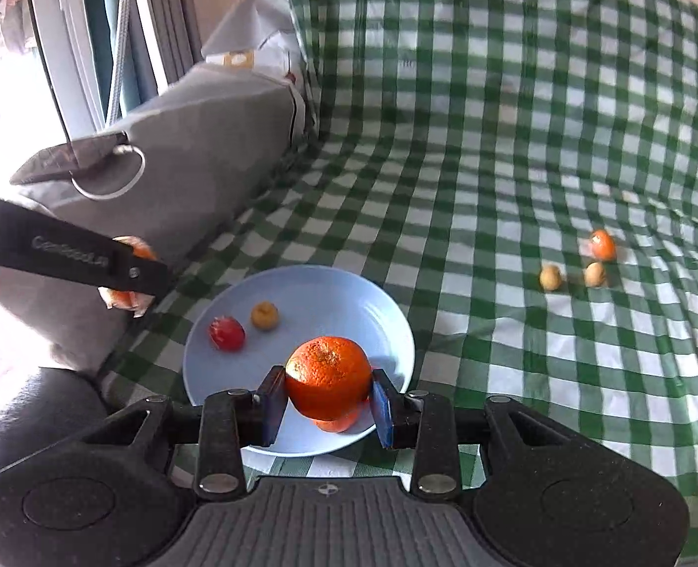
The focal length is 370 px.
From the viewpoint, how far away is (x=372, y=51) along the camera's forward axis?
1.834ft

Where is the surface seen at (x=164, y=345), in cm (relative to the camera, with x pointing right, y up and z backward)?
(-17.9, -6.0, -32.3)

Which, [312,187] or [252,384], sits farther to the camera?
[312,187]

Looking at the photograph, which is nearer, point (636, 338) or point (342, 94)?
point (636, 338)

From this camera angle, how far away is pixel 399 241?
0.441 m

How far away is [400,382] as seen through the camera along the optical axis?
0.916 ft

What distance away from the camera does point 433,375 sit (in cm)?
30.4

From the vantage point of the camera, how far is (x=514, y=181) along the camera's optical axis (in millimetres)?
533

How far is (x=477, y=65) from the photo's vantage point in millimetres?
519

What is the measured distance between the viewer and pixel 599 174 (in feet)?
1.712

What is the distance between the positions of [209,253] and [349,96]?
400 mm

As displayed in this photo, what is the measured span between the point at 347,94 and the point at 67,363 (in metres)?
0.604

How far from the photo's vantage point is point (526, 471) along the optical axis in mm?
57

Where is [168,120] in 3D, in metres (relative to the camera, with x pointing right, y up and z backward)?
(-0.211, 0.194, -0.368)

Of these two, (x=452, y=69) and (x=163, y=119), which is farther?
(x=452, y=69)

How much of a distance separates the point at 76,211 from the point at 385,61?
53.9 cm

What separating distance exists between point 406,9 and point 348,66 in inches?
6.08

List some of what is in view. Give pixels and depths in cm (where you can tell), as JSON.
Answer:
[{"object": "small yellow fruit", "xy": [264, 315], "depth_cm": 33.3}, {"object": "red cherry tomato", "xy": [226, 333], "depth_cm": 31.1}, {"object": "small orange fruit", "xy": [333, 425]}, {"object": "plate", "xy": [333, 290], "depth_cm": 36.2}]
